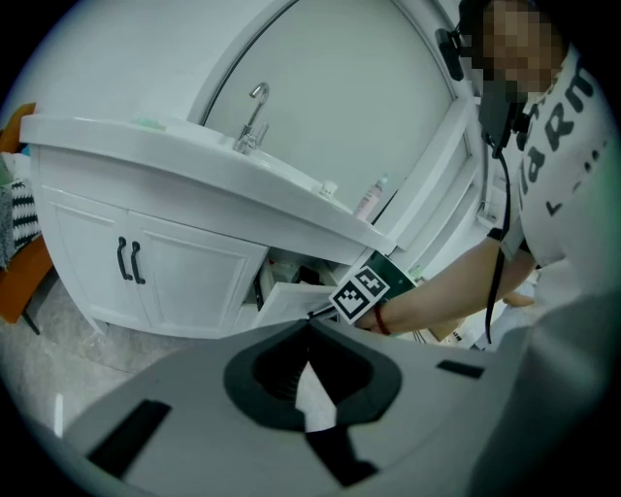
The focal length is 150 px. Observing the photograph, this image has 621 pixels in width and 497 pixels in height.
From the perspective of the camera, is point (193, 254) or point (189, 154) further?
point (193, 254)

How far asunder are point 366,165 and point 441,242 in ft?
7.86

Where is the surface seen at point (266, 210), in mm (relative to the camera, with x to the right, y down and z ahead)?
(-79, -72, 259)

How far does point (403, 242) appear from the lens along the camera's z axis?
1.84 meters

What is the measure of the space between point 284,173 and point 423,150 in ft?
4.77

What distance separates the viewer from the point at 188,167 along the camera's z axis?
14.5 cm

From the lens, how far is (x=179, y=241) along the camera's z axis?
226 mm

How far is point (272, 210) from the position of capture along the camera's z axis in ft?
0.86

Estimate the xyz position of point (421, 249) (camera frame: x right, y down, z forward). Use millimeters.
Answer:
(1622, 11, 1815)

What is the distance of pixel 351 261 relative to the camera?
0.47 meters

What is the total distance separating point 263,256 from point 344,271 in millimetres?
294

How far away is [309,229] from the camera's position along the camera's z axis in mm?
322

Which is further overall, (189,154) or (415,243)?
(415,243)

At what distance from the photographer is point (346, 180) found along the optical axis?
102.1cm

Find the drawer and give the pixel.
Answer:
(286, 300)

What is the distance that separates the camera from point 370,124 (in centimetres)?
79.4

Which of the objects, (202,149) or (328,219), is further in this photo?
(328,219)

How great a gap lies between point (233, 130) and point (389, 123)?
107.9 cm
